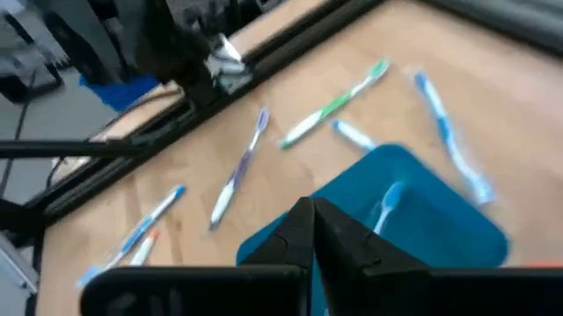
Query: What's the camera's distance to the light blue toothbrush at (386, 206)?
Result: Roughly 302 mm.
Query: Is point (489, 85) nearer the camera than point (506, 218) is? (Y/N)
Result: N.
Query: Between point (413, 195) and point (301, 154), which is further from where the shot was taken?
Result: Point (301, 154).
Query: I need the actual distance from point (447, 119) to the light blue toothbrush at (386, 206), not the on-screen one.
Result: Roughly 132 mm.
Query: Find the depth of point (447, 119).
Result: Roughly 333 mm.
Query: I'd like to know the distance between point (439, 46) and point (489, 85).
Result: Roughly 97 mm.
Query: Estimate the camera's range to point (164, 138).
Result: Roughly 475 mm.
